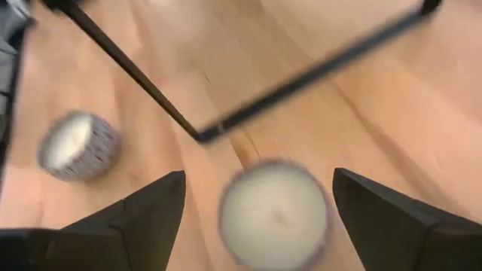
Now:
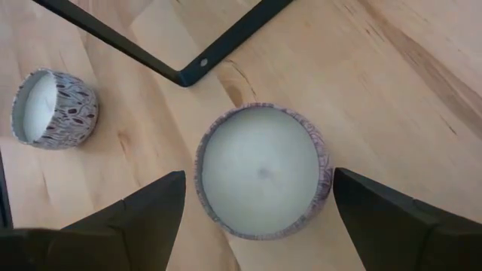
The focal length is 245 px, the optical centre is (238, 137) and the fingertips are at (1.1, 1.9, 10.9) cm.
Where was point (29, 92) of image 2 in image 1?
[59, 127]
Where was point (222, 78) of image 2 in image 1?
[234, 141]
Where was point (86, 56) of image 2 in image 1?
[117, 107]
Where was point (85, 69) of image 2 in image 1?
[113, 117]
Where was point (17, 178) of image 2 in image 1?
[14, 204]
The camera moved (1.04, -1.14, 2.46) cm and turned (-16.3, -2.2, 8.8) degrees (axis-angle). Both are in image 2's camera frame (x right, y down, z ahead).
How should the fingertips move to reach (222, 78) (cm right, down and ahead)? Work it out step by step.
In image 1: (234, 141)
Lens distortion: small
With the camera's turn undone = (234, 141) rotated by (16.3, 2.2, -8.8) degrees = (239, 70)
Disparity in x = 239 - 222 = 17 px
Pixels from centre = 239 - 238 = 1 px
Depth = (focal length · move right - pixels from centre · move ahead) / disparity = (245 · 1.04 - 1 · 2.46) / 17 = (254.8 - 2.46) / 17 = 252.34 / 17 = 14.8 cm
Right of the camera = (x - centre x) · depth / focal length = (222 - 238) · 14.8 / 245 = -1.0 cm
Down from the camera = (y - centre y) · depth / focal length = (78 - 137) · 14.8 / 245 = -3.6 cm
Offset = (right, down, depth) - fingertips = (-1.0, -3.6, 14.8) - (1.1, 1.9, 10.9) = (-2.1, -5.5, 3.9) cm
Would closing now pinch that exact spot? no
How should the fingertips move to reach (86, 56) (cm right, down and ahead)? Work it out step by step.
In image 1: (117, 107)
Lens distortion: small
With the camera's turn undone = (117, 107) rotated by (16.3, 2.2, -8.8) degrees = (112, 53)
Disparity in x = 112 - 86 = 26 px
Pixels from centre = 112 - 238 = -126 px
Depth = (focal length · move right - pixels from centre · move ahead) / disparity = (245 · 1.04 - (-126) · 2.46) / 26 = (254.8 - (-309.96)) / 26 = 564.76 / 26 = 21.7 cm
Right of the camera = (x - centre x) · depth / focal length = (86 - 238) · 21.7 / 245 = -13.5 cm
Down from the camera = (y - centre y) · depth / focal length = (56 - 137) · 21.7 / 245 = -7.2 cm
Offset = (right, down, depth) - fingertips = (-13.5, -7.2, 21.7) - (1.1, 1.9, 10.9) = (-14.6, -9.1, 10.8) cm
Would closing now pinch that exact spot? no
